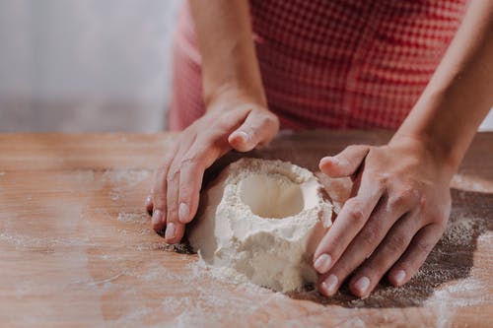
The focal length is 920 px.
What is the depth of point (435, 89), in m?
1.029
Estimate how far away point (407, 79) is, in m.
1.239
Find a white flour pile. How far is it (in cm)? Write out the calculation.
Location: (262, 224)
Opposite edges: (197, 251), (323, 198)
Size in the image = √((323 - 197)² + (251 - 198)²) = 137 px
Physical size ≈ 14.0 cm
Distance = focal length × physical size / size in the image = 920 × 14.0 / 137 = 94.0 cm
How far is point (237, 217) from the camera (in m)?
0.938
